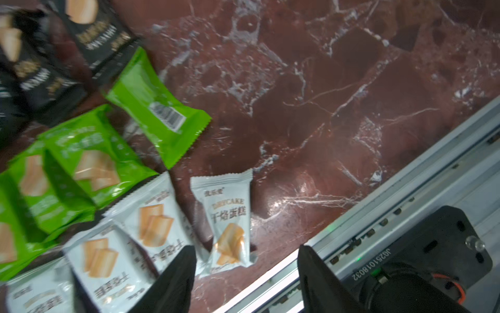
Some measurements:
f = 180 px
The white cookie packet located at (112,271) sits 5.3 inches from the gripper's fingertips.
